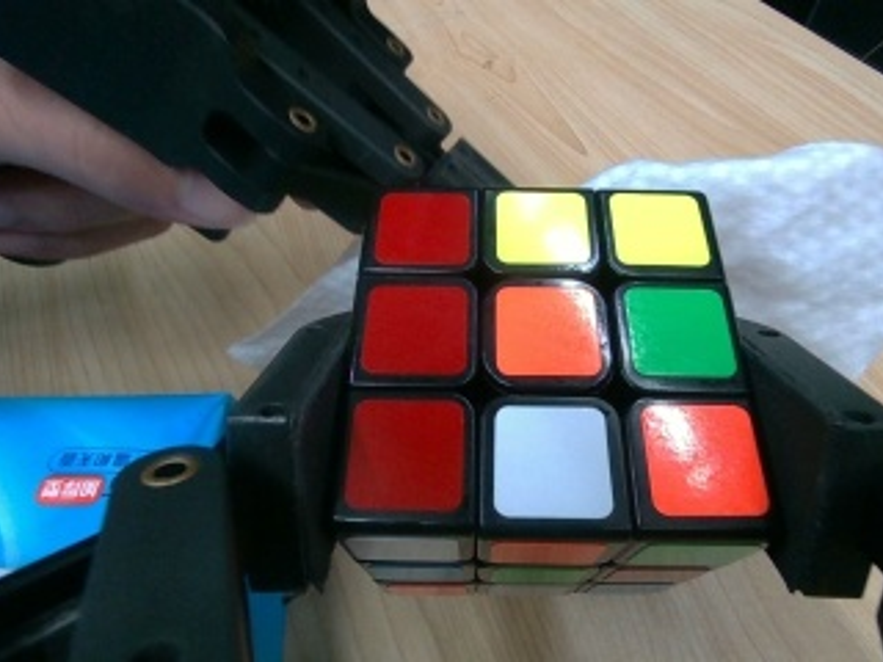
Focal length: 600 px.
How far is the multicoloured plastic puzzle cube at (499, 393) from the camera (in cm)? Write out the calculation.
Real span ≈ 4.8 cm
Endpoints: (349, 393), (746, 393)
Apparent span = 746 − 349 = 397 px
Distance from the camera = focal length × real span / apparent span = 600 × 4.8 / 397 = 7.3 cm
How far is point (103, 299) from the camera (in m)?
0.228
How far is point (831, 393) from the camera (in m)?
0.064
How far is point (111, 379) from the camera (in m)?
0.206
